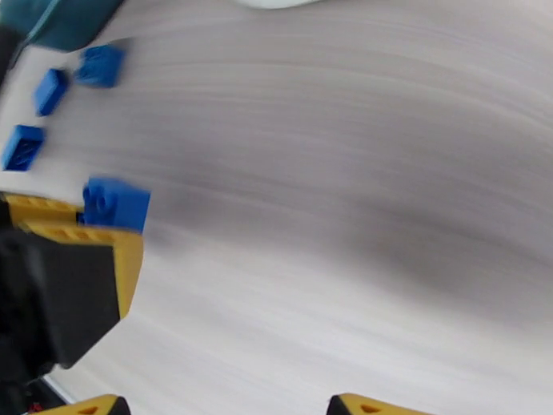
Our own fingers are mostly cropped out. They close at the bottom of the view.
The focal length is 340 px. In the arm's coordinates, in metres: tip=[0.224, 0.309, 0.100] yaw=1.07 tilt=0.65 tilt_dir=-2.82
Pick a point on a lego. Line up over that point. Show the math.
Lego: at (52, 88)
Spot straight below the gripper: (323, 332)
Error right in the picture ≈ -0.224 m
Error up in the picture ≈ 0.185 m
Picture right, in the arm's axes = (cos(yaw), sin(yaw)) = (cos(1.07), sin(1.07)) = (0.480, 0.877)
Picture up, in the arm's axes = (-sin(yaw), cos(yaw)) = (-0.877, 0.480)
Move = error right · picture right + error up · picture up = -0.224 · (0.480, 0.877) + 0.185 · (-0.877, 0.480) = (-0.270, -0.108) m
Target = tip + move = (0.224, 0.309) + (-0.270, -0.108) = (-0.046, 0.201) m
Length of the move = √((-0.270)² + (-0.108)²) = 0.291 m
Lined up already (within 0.02 m)? 0.291 ≥ 0.02, so no
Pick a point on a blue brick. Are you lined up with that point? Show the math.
Blue brick: at (23, 146)
Spot straight below the gripper: (323, 332)
Error right in the picture ≈ -0.267 m
Error up in the picture ≈ 0.138 m
Picture right, in the arm's axes = (cos(yaw), sin(yaw)) = (cos(1.07), sin(1.07)) = (0.480, 0.877)
Picture up, in the arm's axes = (-sin(yaw), cos(yaw)) = (-0.877, 0.480)
Move = error right · picture right + error up · picture up = -0.267 · (0.480, 0.877) + 0.138 · (-0.877, 0.480) = (-0.249, -0.168) m
Target = tip + move = (0.224, 0.309) + (-0.249, -0.168) = (-0.025, 0.141) m
Length of the move = √((-0.249)² + (-0.168)²) = 0.300 m
Lined up (within 0.02 m)? 0.300 ≥ 0.02, so no
